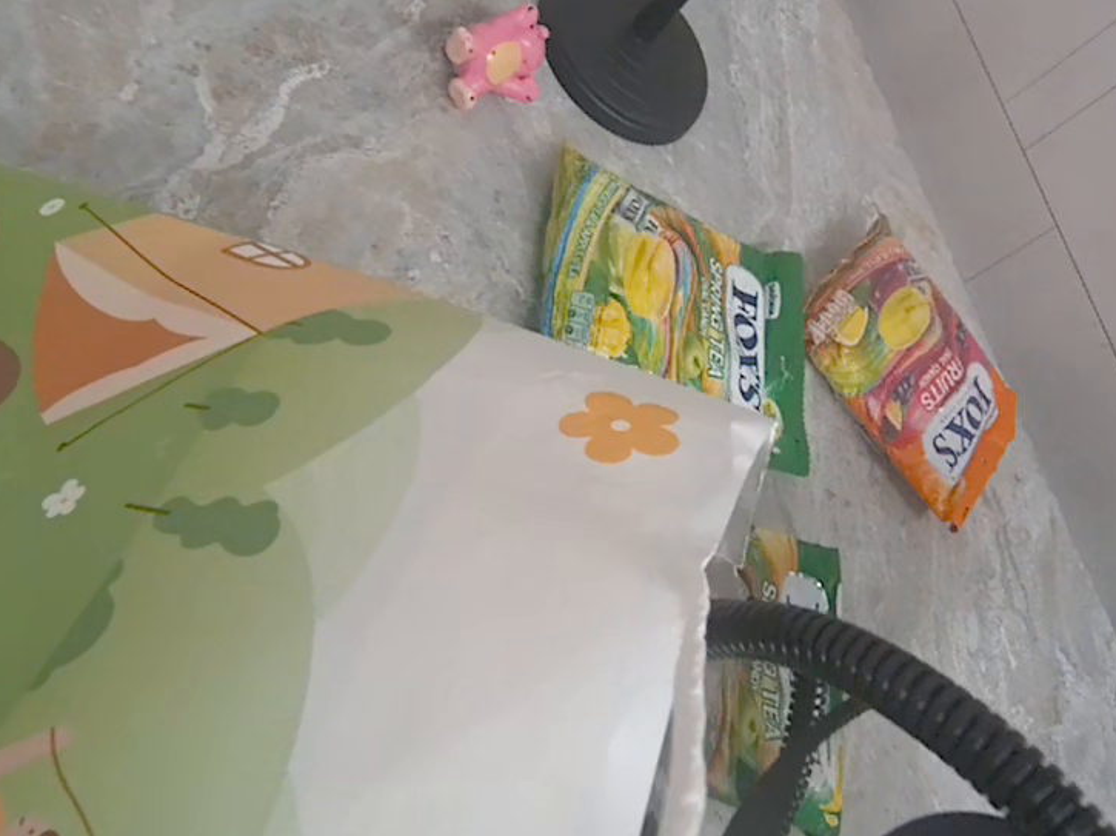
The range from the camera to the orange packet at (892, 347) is 24.3 inches.
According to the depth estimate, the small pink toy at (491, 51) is 20.6 inches from the camera.
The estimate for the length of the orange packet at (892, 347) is 6.2 inches.
